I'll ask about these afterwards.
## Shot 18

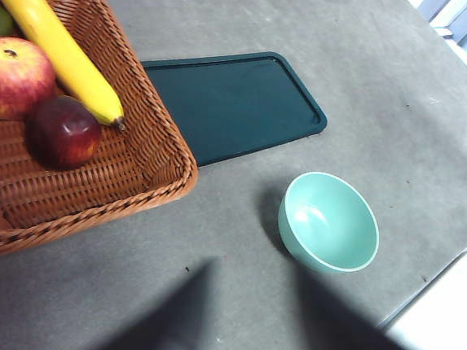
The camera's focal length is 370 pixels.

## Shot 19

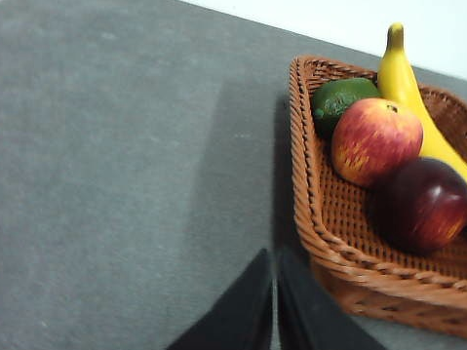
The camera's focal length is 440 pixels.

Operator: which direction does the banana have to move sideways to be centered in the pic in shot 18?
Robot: right
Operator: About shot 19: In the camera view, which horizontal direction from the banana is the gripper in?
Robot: left
